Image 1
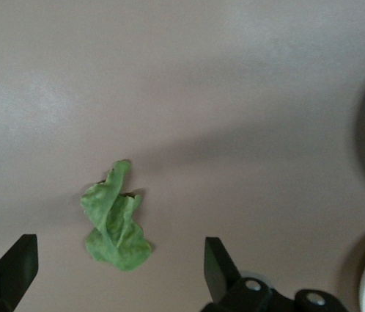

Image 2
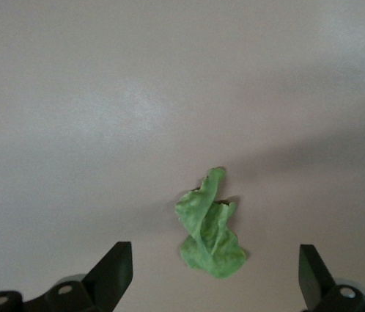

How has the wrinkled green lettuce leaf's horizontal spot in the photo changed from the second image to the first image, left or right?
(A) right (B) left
(B) left
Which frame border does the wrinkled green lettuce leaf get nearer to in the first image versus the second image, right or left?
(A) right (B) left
(B) left
